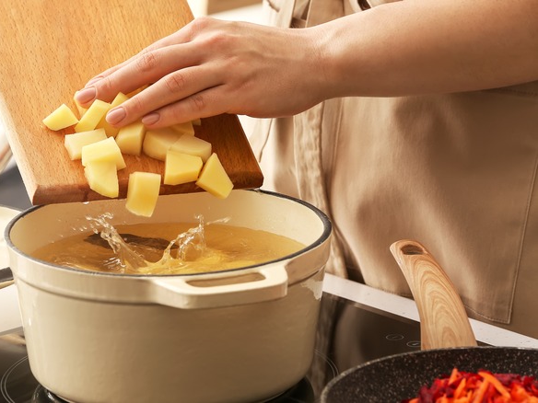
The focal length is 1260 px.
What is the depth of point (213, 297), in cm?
81.3
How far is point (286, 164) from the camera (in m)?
1.363
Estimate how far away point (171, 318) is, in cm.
83.9
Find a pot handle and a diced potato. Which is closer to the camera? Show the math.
Pot handle: pixel (222, 289), depth ≈ 81.8 cm
Diced potato: pixel (215, 178), depth ≈ 99.9 cm
Compare the depths: 81.8 < 99.9
Closer to the camera: pot handle
